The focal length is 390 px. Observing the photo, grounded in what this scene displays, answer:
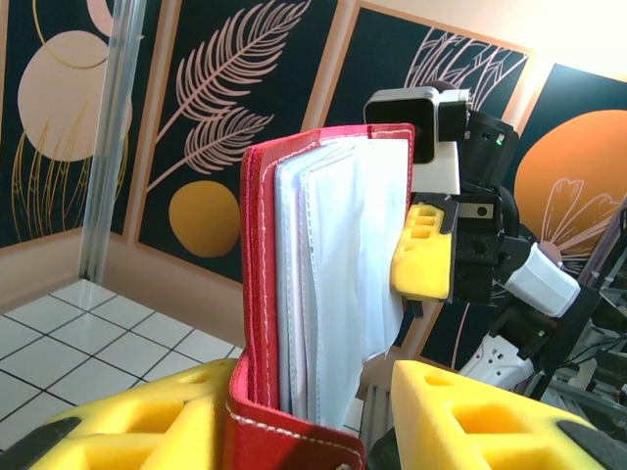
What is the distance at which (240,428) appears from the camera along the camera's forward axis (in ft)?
0.213

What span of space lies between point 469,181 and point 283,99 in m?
0.551

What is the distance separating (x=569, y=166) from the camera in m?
0.684

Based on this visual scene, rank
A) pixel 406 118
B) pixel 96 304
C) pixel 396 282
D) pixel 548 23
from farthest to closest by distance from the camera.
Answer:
pixel 96 304
pixel 548 23
pixel 406 118
pixel 396 282

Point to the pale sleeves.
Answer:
(343, 284)

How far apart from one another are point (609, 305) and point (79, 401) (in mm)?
924

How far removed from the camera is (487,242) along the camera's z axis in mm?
246

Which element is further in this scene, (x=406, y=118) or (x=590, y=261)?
(x=590, y=261)

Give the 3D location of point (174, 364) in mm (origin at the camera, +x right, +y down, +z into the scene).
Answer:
(-262, 245, 740)

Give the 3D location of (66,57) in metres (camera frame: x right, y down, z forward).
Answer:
(-0.448, -0.328, 0.699)

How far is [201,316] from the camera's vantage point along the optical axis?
93.1cm

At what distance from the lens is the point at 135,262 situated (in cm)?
93.8

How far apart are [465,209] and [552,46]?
0.589 metres

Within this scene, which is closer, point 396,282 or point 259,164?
point 259,164

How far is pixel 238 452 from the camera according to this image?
6.5 centimetres

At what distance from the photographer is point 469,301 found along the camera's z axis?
249 millimetres

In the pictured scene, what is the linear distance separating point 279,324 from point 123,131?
0.911 m

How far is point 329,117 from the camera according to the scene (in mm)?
757
